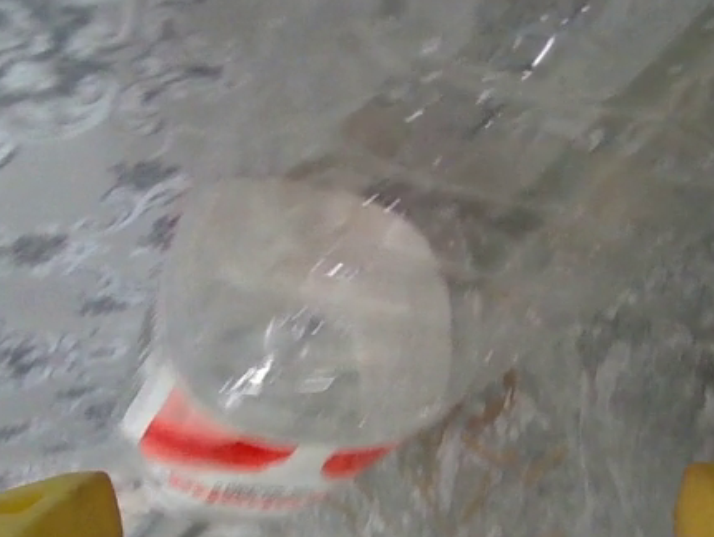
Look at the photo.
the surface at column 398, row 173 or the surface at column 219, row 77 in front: The surface at column 219, row 77.
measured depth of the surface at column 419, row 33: 125 mm.
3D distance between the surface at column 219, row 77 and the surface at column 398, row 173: 50 mm.
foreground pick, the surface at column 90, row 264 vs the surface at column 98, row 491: The surface at column 98, row 491.
